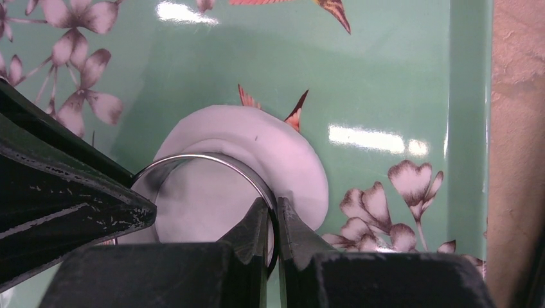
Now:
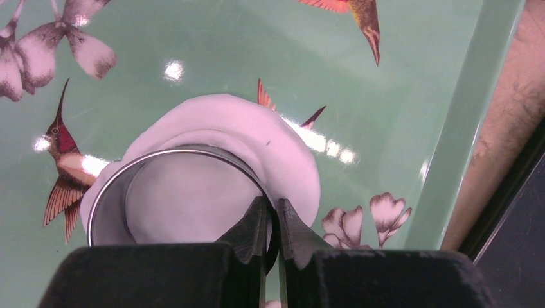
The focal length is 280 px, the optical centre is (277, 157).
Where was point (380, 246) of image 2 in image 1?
[417, 223]
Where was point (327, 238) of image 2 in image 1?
[351, 223]
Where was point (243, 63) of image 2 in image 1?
[221, 74]
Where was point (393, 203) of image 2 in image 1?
[417, 170]
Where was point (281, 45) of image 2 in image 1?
[250, 47]
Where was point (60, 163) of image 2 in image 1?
hidden
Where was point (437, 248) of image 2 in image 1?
[484, 209]
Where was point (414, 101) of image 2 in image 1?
[404, 56]
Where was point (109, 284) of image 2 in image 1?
on the gripper
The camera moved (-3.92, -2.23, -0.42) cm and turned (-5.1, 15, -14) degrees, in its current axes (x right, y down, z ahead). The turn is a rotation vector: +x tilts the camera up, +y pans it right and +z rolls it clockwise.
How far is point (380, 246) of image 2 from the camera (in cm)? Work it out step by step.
Same point in image 1: (417, 223)
Lens distortion: small
Without the rotation = (417, 223) rotated by (5.1, -15, 14) degrees = (318, 213)
Disparity in x = 318 - 380 = -62 px
Pixels from centre = 318 - 277 = 41 px
Depth = (focal length · move right - pixels from centre · move ahead) / disparity = (280 · (-3.92) - 41 · (-0.42)) / (-62) = (-1097.6 - (-17.22)) / (-62) = -1080.38 / (-62) = 17.4 cm
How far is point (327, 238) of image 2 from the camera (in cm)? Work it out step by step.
Same point in image 1: (351, 223)
Lens distortion: small
Without the rotation = (351, 223) rotated by (5.1, -15, 14) degrees = (262, 202)
Disparity in x = 262 - 327 = -65 px
Pixels from centre = 262 - 277 = -15 px
Depth = (focal length · move right - pixels from centre · move ahead) / disparity = (280 · (-3.92) - (-15) · (-0.42)) / (-65) = (-1097.6 - 6.3) / (-65) = -1103.9 / (-65) = 17.0 cm
